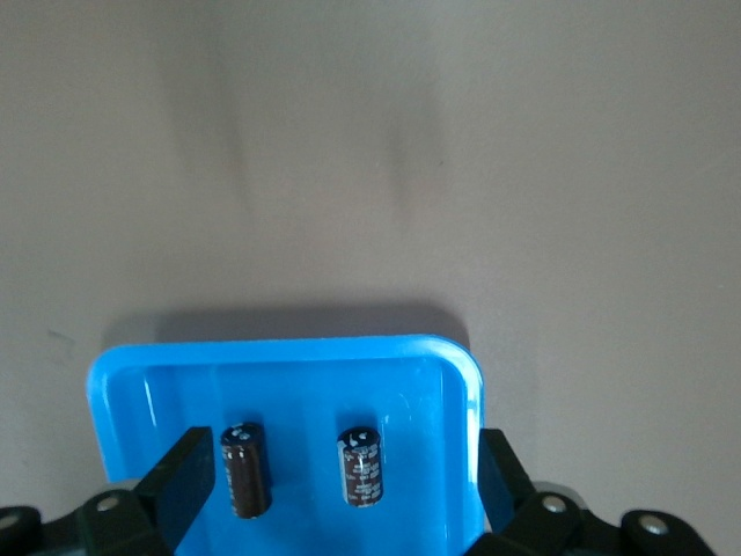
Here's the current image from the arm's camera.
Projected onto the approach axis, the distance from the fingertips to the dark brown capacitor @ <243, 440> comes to 0.141 m.
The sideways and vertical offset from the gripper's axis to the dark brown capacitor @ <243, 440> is 0.080 m to the left and 0.060 m down.
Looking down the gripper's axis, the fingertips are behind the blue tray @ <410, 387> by 0.150 m.
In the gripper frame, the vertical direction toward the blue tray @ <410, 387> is down.
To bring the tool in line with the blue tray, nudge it right.
